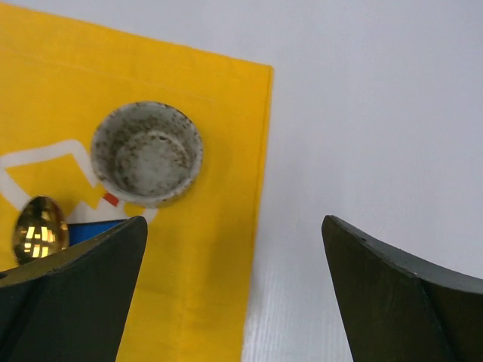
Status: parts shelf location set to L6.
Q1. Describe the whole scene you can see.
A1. A yellow-orange sheet or mat with white and blue markings lies on a plain white surface. On it are a round grey cup-like container and a shiny gold-coloured object at the left. Two dark gripper fingers reach in from the bottom of the view.

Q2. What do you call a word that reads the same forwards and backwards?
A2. It is called a palindrome.

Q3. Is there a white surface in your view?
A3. Yes, there is.

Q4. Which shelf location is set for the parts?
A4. L6.

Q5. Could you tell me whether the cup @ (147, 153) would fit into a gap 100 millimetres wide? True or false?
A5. true

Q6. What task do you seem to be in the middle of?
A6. I seem to be moving my open gripper near the small objects on the yellow-orange mat, perhaps to pick one up.

